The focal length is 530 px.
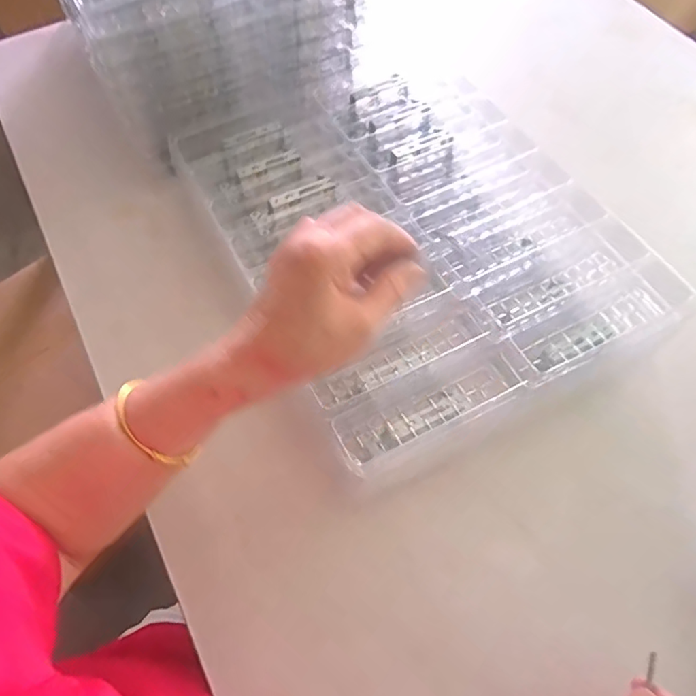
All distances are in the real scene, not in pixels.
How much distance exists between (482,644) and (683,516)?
0.696 ft

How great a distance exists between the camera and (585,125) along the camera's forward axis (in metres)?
0.722

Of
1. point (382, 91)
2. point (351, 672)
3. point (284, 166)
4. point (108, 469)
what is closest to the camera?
point (108, 469)

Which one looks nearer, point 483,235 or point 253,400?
point 253,400

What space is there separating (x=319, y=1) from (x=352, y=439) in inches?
18.65

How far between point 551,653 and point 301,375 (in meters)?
0.294

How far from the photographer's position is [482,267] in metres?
0.522

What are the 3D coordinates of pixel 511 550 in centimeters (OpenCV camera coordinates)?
(13.7, 17.1, 44.9)

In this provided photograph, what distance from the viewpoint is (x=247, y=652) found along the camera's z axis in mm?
407

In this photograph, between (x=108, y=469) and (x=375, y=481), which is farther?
(x=375, y=481)

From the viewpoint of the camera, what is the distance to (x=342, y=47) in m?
0.645

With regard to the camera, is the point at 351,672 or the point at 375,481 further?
the point at 375,481

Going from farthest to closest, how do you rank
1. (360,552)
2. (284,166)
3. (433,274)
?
(284,166) → (433,274) → (360,552)

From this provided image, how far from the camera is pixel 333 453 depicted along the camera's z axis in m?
0.475

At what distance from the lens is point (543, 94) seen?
757 millimetres

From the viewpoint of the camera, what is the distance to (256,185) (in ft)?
1.822

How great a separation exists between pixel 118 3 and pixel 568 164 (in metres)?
0.527

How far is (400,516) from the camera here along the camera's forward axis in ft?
1.487

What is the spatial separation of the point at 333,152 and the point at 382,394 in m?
0.286

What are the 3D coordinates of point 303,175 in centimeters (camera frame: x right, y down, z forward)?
(-5.0, -18.6, 57.8)

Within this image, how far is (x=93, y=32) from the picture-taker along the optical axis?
506 mm

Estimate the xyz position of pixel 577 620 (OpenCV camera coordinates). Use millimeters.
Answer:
(180, 216, 424)

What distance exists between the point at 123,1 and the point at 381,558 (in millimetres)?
555
